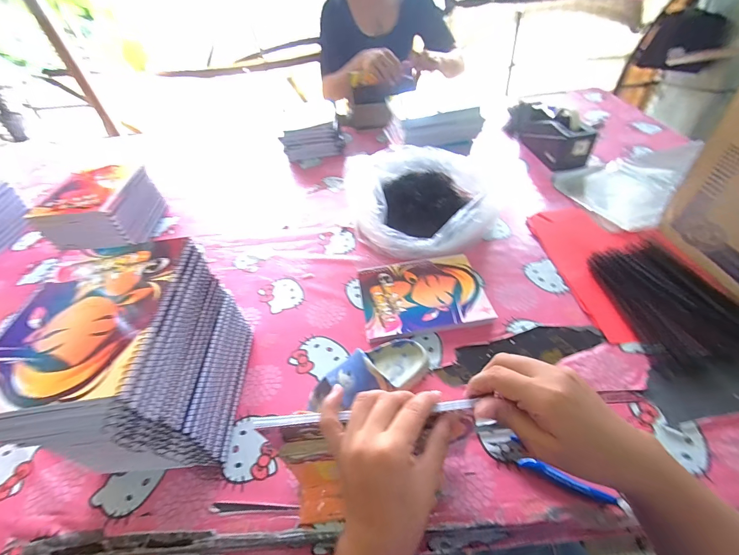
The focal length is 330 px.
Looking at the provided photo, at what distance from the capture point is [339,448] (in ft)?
0.854

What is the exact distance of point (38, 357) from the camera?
11.36 inches

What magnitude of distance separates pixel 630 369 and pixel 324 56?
52.09 inches

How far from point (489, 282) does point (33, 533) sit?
0.683 m

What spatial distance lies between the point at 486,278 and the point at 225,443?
47.4 cm

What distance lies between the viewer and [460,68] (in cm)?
123.8

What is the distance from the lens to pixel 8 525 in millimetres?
377

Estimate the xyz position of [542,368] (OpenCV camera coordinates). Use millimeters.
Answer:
(136, 72, 259)

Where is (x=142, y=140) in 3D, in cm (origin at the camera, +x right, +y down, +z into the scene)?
(-107.2, -64.7, 156.1)

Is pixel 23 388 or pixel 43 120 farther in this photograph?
pixel 43 120

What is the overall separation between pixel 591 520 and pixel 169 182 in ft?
4.253

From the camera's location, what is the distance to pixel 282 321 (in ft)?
1.817

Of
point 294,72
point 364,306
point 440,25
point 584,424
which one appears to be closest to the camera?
point 584,424

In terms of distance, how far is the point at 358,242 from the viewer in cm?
68.1

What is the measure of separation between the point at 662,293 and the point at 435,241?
352mm

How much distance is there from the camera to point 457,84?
171.6 centimetres

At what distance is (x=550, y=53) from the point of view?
160.5cm

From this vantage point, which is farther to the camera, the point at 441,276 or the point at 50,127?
the point at 50,127

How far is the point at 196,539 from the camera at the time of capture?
0.355 meters

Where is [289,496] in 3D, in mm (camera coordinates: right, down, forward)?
(-92, 250, 377)

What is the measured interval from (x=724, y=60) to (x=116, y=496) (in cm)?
240.7

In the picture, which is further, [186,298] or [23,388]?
[186,298]

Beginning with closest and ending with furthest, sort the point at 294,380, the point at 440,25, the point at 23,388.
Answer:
the point at 23,388 < the point at 294,380 < the point at 440,25
